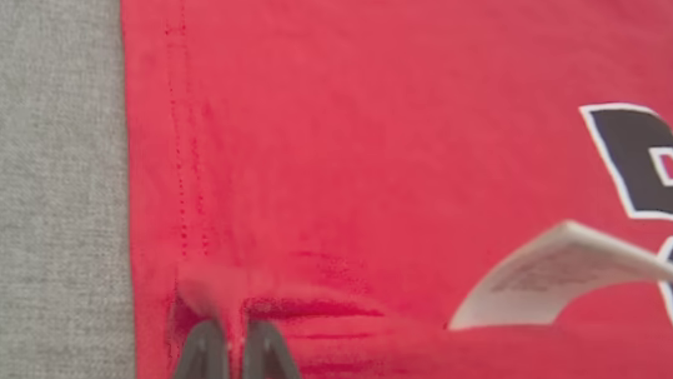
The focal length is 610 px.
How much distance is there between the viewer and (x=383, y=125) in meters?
0.179

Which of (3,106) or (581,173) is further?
(581,173)

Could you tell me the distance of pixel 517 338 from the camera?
14.0 cm

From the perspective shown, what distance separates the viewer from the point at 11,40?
15.7 cm

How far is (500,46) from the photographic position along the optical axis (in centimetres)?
21.8

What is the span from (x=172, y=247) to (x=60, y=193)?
0.029 meters

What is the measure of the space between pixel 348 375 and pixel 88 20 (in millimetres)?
120

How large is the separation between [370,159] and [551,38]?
0.320 ft

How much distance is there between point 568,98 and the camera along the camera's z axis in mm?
210

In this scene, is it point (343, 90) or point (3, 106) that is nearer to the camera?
point (3, 106)

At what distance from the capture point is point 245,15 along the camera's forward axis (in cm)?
18.9

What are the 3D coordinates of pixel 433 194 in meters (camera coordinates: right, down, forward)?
(0.025, 0.002, 0.168)

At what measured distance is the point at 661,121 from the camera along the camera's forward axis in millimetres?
218

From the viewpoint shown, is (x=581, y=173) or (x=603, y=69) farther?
(x=603, y=69)

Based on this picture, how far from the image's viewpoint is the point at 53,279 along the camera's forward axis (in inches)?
4.85

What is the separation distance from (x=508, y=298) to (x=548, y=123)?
77 millimetres

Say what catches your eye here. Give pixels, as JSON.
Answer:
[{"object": "white label", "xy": [553, 273]}]

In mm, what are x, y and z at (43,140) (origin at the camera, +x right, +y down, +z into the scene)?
(-70, -12, 142)
